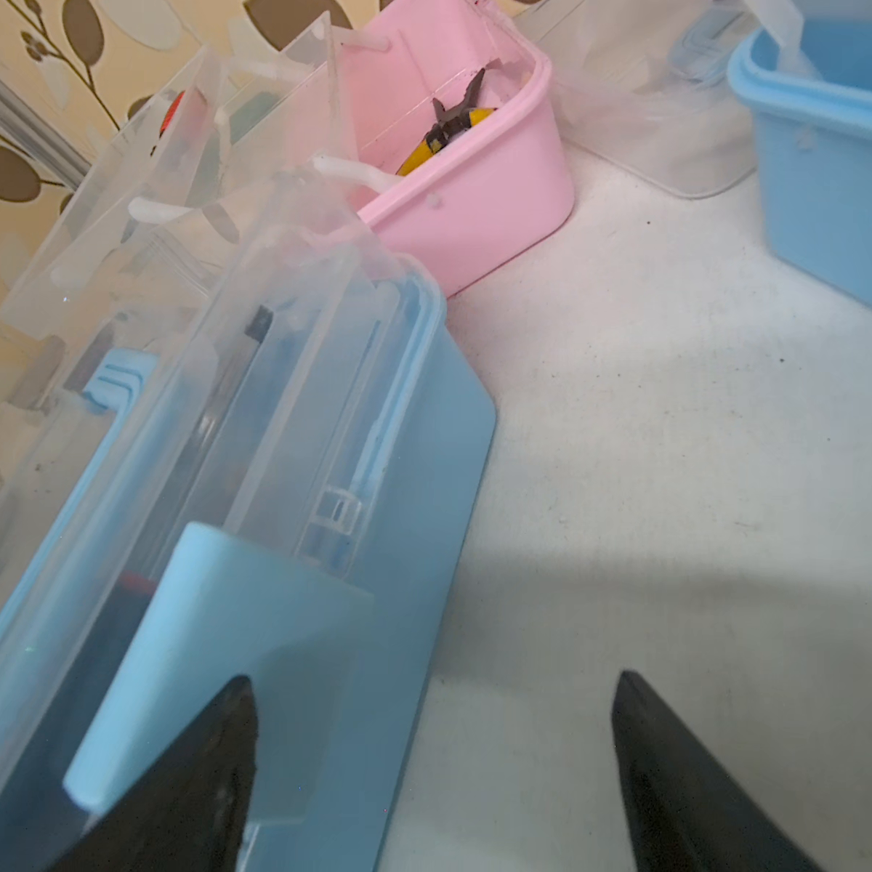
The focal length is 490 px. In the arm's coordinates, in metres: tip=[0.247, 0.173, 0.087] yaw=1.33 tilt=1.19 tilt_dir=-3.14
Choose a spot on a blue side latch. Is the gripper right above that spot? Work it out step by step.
Blue side latch: pixel (235, 606)
Going straight down, the gripper lands at: (550, 757)
Offset right in the image ≈ -0.024 m
Offset up in the image ≈ 0.015 m
Image right, in the arm's axes = (cos(yaw), sin(yaw)) = (cos(1.33), sin(1.33)) = (0.238, 0.971)
Image up, in the arm's axes = (-sin(yaw), cos(yaw)) = (-0.971, 0.238)
Move = offset right * image right + offset up * image up = -0.024 * (0.238, 0.971) + 0.015 * (-0.971, 0.238) = (-0.020, -0.020) m
Goal = tip + move = (0.247, 0.173) + (-0.020, -0.020) = (0.227, 0.153) m
Length of the move = sqrt((-0.020)^2 + (-0.020)^2) = 0.028 m
Lined up (within 0.02 m)? 0.028 >= 0.02, so no
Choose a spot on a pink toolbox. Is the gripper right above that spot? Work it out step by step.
Pink toolbox: pixel (499, 182)
Going straight down, the gripper lands at: (550, 757)
Offset right in the image ≈ 0.028 m (measured in the arm's xy plane; from this camera angle, the point appears left of the landing spot)
Offset up in the image ≈ 0.214 m
Image right, in the arm's axes = (cos(yaw), sin(yaw)) = (cos(1.33), sin(1.33)) = (0.238, 0.971)
Image up, in the arm's axes = (-sin(yaw), cos(yaw)) = (-0.971, 0.238)
Move = offset right * image right + offset up * image up = 0.028 * (0.238, 0.971) + 0.214 * (-0.971, 0.238) = (-0.201, 0.078) m
Goal = tip + move = (0.247, 0.173) + (-0.201, 0.078) = (0.046, 0.251) m
Length of the move = sqrt((-0.201)^2 + 0.078^2) = 0.216 m
Lined up (within 0.02 m)? 0.216 >= 0.02, so no
